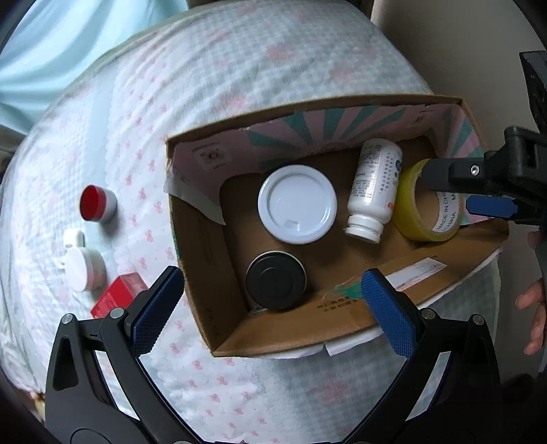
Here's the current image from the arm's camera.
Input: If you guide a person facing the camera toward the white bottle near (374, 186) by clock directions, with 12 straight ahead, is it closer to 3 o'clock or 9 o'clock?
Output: 9 o'clock
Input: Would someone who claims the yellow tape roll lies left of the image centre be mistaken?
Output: yes
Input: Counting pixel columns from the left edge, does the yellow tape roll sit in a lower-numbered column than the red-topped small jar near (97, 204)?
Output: no
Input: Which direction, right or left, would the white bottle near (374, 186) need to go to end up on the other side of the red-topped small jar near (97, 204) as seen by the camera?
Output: left
